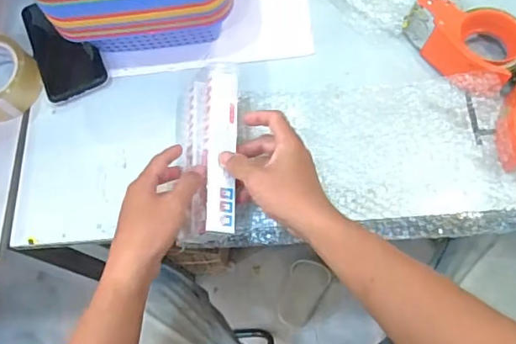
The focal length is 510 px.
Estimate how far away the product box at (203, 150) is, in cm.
57.5
